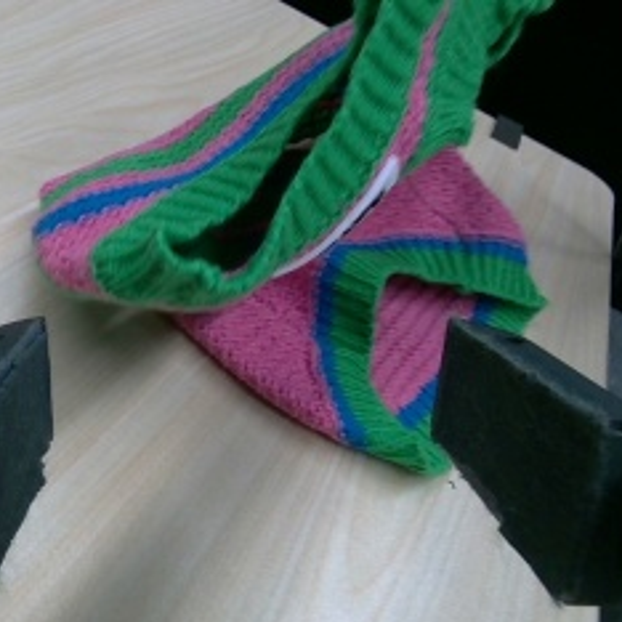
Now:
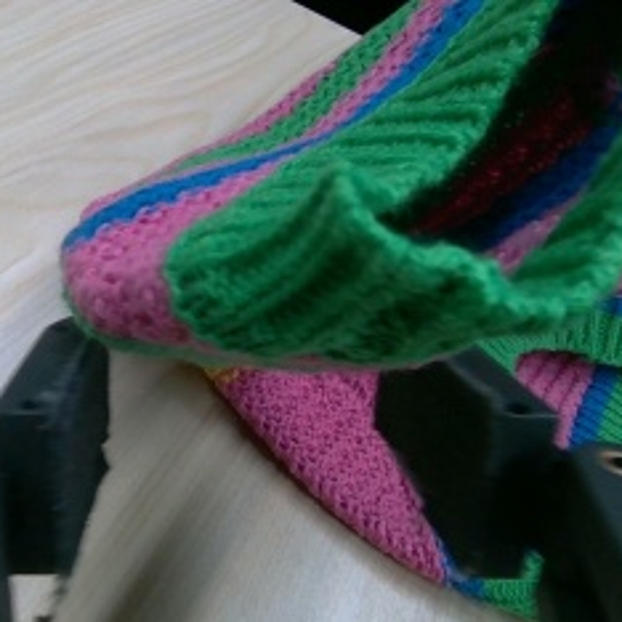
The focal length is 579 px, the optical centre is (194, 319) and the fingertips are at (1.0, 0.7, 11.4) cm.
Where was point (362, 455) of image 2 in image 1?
[276, 349]
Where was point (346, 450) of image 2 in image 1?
[264, 345]
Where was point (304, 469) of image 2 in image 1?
[232, 355]
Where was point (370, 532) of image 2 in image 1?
[283, 398]
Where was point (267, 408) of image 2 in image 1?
[201, 316]
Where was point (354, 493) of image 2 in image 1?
[271, 372]
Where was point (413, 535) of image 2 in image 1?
[315, 400]
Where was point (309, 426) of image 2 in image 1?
[234, 328]
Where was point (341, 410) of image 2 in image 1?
[258, 319]
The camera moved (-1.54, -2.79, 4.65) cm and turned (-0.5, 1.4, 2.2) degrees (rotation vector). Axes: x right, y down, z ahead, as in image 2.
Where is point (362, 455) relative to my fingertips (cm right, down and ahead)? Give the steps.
Match in image 1: (276, 349)
Lens distortion: small
Without the rotation = (276, 349) rotated by (0.5, -1.4, -2.2) degrees = (263, 341)
Disparity in y = 341 - 455 = -114 px
Pixels from centre = 341 - 319 = 22 px
Depth = (focal length * move down - pixels from centre * move ahead) / disparity = (579 * (-2.79) - 22 * 4.65) / (-114) = (-1615.41 - 102.3) / (-114) = -1717.71 / (-114) = 15.1 cm
Right of the camera = (x - centre x) * depth / focal length = (362 - 194) * 15.1 / 579 = 4.4 cm
Down from the camera = (y - centre y) * depth / focal length = (455 - 319) * 15.1 / 579 = 3.5 cm
From the fingertips = (right, down, depth) - fingertips = (4.4, 3.5, 15.1) - (1.0, 0.7, 11.4) = (3.4, 2.8, 3.7) cm
Between the fingers? no
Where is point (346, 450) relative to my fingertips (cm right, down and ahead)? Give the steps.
Match in image 1: (264, 345)
Lens distortion: small
Without the rotation = (264, 345) rotated by (0.5, -1.4, -2.2) degrees = (251, 337)
Disparity in y = 337 - 450 = -113 px
Pixels from centre = 337 - 319 = 18 px
Depth = (focal length * move down - pixels from centre * move ahead) / disparity = (579 * (-2.79) - 18 * 4.65) / (-113) = (-1615.41 - 83.7) / (-113) = -1699.11 / (-113) = 15.0 cm
Right of the camera = (x - centre x) * depth / focal length = (346 - 194) * 15.0 / 579 = 3.9 cm
Down from the camera = (y - centre y) * depth / focal length = (450 - 319) * 15.0 / 579 = 3.4 cm
From the fingertips = (right, down, depth) - fingertips = (3.9, 3.4, 15.0) - (1.0, 0.7, 11.4) = (2.9, 2.7, 3.6) cm
Between the fingers? no
